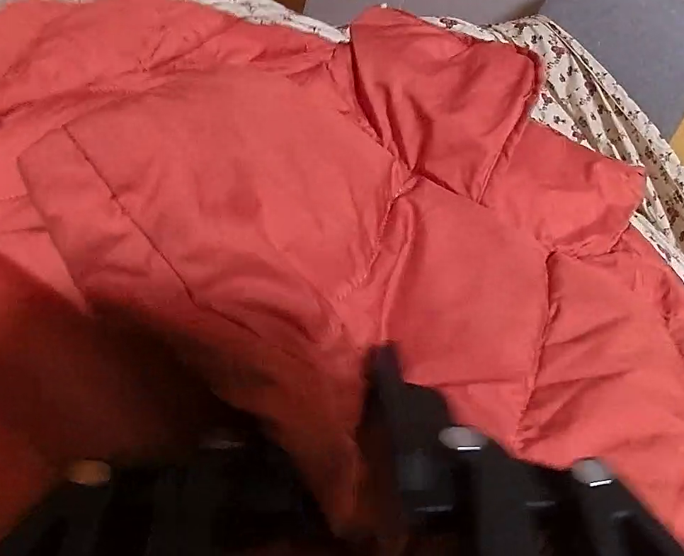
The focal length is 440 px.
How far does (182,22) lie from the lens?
211 millimetres

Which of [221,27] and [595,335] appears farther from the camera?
[221,27]

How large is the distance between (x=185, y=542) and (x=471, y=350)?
0.340ft

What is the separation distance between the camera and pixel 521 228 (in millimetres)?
188

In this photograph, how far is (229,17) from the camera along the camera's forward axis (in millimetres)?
226

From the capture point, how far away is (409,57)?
0.22 meters

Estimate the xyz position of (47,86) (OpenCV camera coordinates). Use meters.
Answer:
(-0.137, -0.087, 0.154)

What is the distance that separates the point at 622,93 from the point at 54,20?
2.918 ft

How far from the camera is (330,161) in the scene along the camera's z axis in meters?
0.17

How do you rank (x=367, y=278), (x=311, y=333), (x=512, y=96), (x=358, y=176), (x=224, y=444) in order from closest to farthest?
1. (x=224, y=444)
2. (x=311, y=333)
3. (x=367, y=278)
4. (x=358, y=176)
5. (x=512, y=96)

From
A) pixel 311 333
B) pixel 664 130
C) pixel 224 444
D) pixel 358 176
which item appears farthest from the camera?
pixel 664 130

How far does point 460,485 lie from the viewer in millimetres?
71

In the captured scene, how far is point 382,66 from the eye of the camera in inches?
8.60

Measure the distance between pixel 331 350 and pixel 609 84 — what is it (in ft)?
2.81

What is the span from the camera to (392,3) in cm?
126.5

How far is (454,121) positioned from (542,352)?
0.379 feet

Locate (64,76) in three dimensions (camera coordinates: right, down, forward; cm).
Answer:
(-13.3, -9.5, 16.1)

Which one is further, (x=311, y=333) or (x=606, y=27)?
(x=606, y=27)

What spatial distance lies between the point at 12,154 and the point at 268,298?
4.56 inches

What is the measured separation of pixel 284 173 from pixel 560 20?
886 mm

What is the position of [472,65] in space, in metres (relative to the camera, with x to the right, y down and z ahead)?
(0.073, -0.116, 0.212)

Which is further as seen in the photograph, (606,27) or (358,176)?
(606,27)

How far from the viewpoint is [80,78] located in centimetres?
16.4
